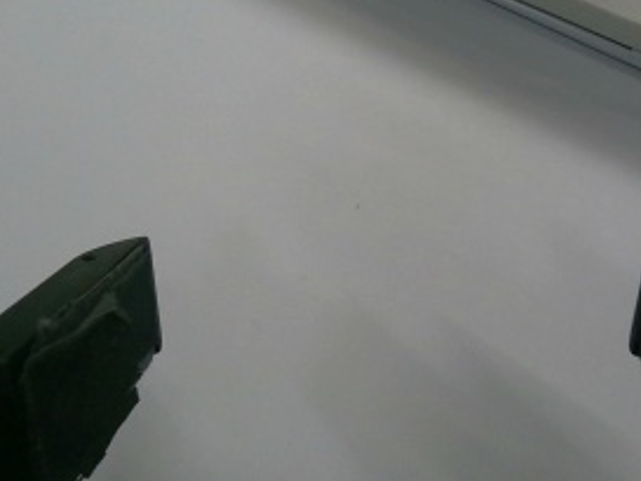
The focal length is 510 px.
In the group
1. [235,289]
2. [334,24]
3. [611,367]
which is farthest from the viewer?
[334,24]

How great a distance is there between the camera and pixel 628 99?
0.17 meters

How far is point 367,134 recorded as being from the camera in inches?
6.77

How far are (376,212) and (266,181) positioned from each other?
3.8 cm

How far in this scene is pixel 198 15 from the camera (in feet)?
0.70

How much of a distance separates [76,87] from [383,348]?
0.15m

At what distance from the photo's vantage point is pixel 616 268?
139mm

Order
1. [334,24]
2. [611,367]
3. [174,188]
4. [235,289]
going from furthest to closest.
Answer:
[334,24], [174,188], [235,289], [611,367]

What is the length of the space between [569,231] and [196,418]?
4.57 inches

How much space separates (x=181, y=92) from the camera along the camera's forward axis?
19.1 cm

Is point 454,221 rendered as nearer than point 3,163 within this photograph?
Yes

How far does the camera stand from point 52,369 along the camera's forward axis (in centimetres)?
6.5

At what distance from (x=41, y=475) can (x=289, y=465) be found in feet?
0.23

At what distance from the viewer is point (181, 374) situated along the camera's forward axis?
5.42 inches

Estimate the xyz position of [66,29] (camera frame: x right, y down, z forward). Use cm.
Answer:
(-10.6, -8.9, 21.7)

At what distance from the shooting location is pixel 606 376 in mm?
125

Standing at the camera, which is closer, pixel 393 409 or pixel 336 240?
pixel 393 409

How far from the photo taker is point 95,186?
6.80 inches

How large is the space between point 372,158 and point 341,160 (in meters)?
0.01

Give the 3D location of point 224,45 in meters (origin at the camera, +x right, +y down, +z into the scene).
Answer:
(-0.038, -0.077, 0.202)

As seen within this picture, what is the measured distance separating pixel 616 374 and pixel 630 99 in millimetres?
99

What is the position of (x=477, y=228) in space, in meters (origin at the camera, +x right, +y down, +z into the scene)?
(0.047, -0.004, 0.150)
